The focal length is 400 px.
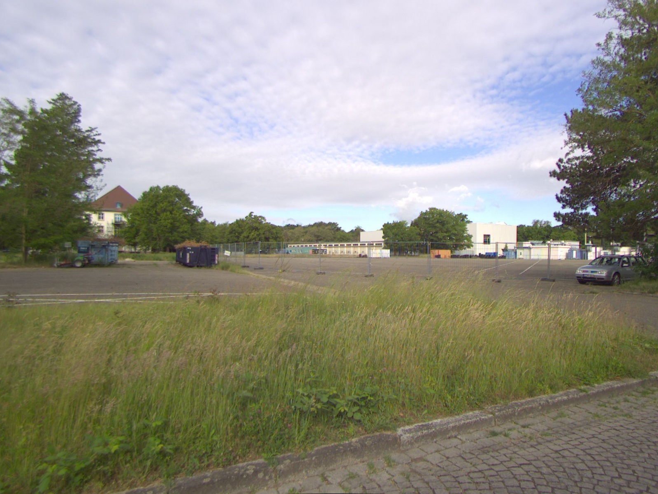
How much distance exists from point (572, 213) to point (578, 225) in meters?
0.87

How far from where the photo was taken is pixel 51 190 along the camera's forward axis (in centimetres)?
2406

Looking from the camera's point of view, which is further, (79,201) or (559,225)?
(79,201)

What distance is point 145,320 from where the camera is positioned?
244 inches

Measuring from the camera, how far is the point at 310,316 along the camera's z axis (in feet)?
21.4

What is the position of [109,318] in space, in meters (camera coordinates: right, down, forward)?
(-3.22, 1.01, 6.02)

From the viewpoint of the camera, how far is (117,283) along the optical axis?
14566mm

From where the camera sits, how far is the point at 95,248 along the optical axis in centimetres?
2873

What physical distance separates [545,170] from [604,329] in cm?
2211

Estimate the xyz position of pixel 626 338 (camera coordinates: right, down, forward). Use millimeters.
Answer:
(4108, 1206, 5471)

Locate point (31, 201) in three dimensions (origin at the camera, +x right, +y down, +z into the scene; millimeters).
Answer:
(-16876, -2455, 23409)

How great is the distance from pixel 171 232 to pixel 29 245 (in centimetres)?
5014

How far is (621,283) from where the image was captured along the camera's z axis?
17.4 meters

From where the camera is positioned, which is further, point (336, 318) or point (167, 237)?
point (167, 237)

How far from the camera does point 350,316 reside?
5614 millimetres

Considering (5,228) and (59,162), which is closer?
(59,162)

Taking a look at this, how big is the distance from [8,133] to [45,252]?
7624mm

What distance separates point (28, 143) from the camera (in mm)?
25703

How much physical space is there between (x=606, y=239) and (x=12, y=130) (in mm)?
35140

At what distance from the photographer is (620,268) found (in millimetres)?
19530

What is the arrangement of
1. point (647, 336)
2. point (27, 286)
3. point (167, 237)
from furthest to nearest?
point (167, 237) > point (27, 286) > point (647, 336)

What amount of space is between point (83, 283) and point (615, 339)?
15102mm

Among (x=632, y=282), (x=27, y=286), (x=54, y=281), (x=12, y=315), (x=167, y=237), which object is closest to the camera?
(x=12, y=315)
